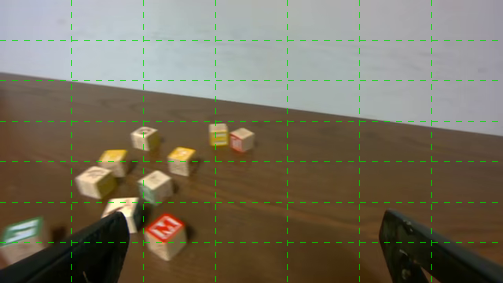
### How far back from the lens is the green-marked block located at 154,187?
Around 318 mm.

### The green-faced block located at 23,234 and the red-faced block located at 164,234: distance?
Around 141 mm.

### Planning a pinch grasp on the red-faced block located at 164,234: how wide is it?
Around 45 mm.

